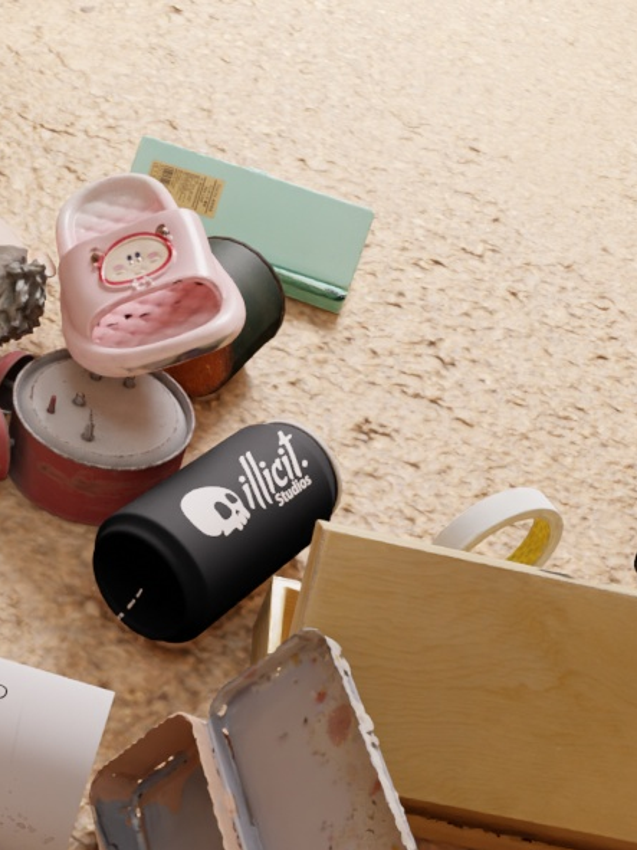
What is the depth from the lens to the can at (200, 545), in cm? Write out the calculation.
Edges: (112, 611), (319, 441)
Real size parallel to the image plane ~ 15.2 cm
Size in the image = sqrt((319 - 112)**2 + (611 - 441)**2) = 268 px
Focal length ~ 1320 px
Distance = focal length * real size / size in the image = 1320 * 15.2 / 268 = 74.9 cm
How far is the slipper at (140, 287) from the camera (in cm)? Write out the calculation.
Edges: (138, 173), (138, 376)
Real size parallel to the image plane ~ 12.4 cm
Size in the image = 376 - 173 = 203 px
Distance = focal length * real size / size in the image = 1320 * 12.4 / 203 = 80.6 cm
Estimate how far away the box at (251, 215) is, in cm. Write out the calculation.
Edges: (130, 167), (364, 246)
Real size parallel to the image plane ~ 18.5 cm
Size in the image = sqrt((364 - 130)**2 + (246 - 167)**2) = 247 px
Distance = focal length * real size / size in the image = 1320 * 18.5 / 247 = 98.9 cm
